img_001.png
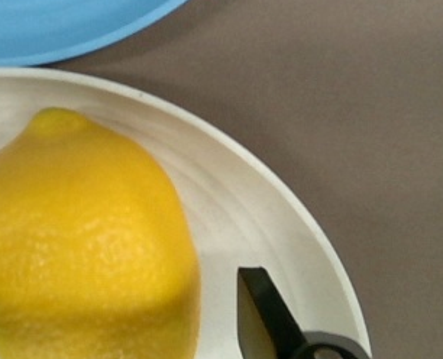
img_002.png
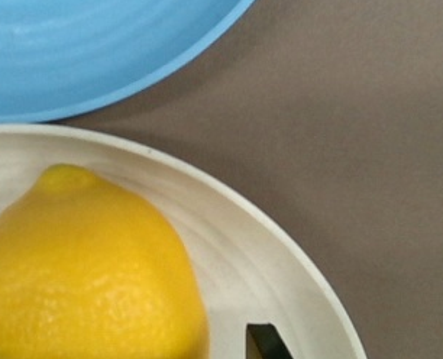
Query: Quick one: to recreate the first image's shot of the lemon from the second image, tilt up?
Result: No.
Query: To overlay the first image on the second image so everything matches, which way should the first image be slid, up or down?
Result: Down.
